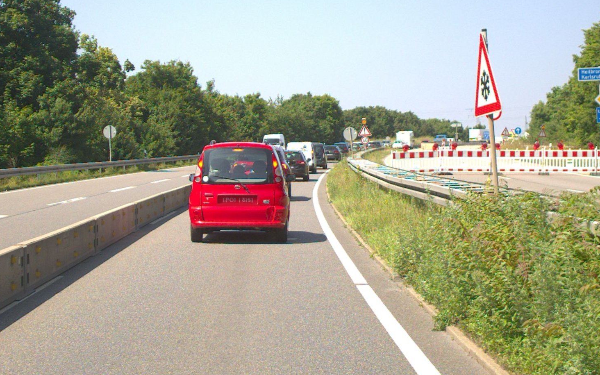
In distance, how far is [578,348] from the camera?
7133mm

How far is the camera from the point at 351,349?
35.5 ft

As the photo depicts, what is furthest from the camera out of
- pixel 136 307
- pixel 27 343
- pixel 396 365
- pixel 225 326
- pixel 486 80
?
pixel 486 80

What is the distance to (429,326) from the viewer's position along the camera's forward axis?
40.3ft

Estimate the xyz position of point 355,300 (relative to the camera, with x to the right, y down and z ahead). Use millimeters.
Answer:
(556, 1131, 14149)

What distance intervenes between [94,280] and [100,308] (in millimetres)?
2836

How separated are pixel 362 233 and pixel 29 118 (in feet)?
185

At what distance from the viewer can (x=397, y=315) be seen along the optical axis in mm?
12994

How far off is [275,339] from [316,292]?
383 cm

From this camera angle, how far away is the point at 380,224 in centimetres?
2371

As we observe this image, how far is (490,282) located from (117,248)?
12130mm

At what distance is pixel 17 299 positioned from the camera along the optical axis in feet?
44.0

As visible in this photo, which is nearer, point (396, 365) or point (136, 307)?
point (396, 365)

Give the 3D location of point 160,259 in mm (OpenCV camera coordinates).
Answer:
(-1888, 975, 19034)

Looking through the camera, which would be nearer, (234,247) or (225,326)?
(225,326)

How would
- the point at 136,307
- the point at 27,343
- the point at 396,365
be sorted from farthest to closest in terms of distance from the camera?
the point at 136,307 → the point at 27,343 → the point at 396,365

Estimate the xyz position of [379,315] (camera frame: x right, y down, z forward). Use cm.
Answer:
(74, 118, 1299)

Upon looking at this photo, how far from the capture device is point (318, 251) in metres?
21.0

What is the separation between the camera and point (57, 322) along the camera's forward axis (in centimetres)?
1220

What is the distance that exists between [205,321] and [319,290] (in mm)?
3116

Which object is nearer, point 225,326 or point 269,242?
point 225,326

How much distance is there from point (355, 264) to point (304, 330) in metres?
6.98

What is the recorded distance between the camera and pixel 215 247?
71.5 feet
